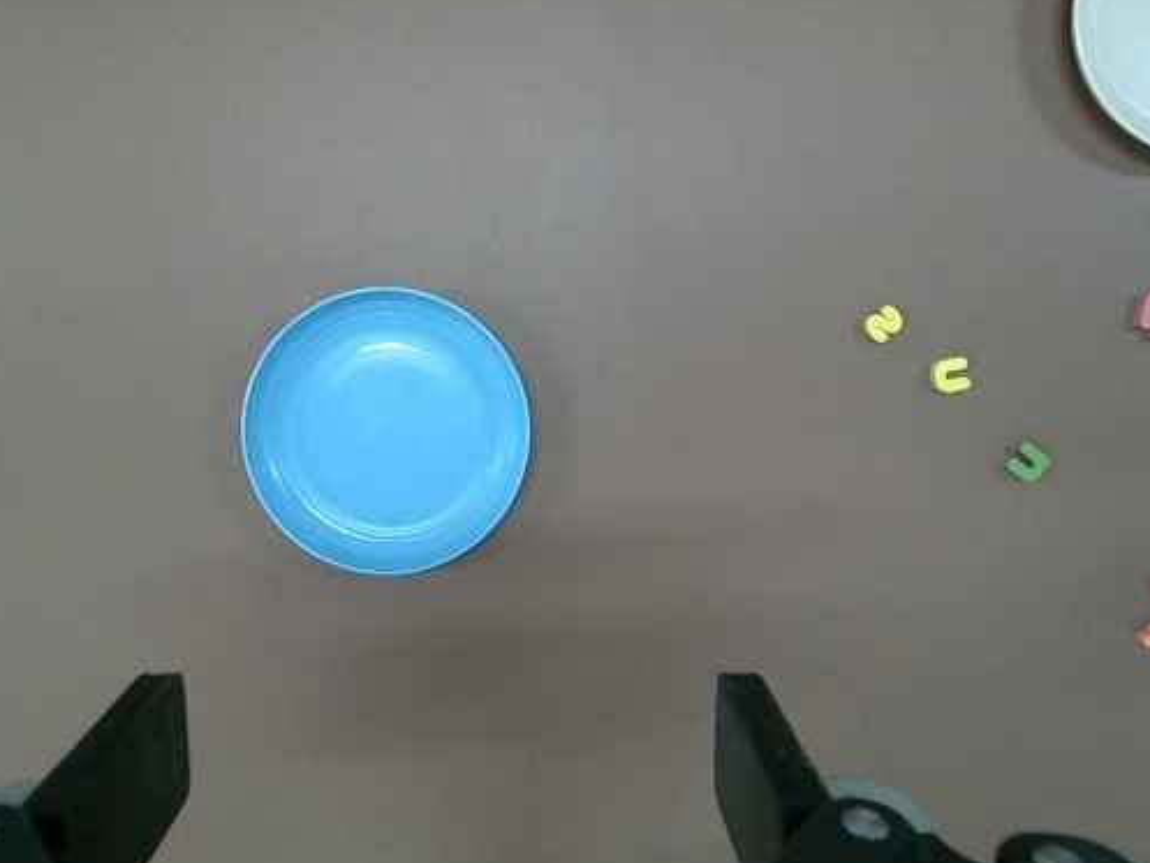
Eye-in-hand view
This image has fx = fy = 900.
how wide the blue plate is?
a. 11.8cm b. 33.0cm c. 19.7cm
c
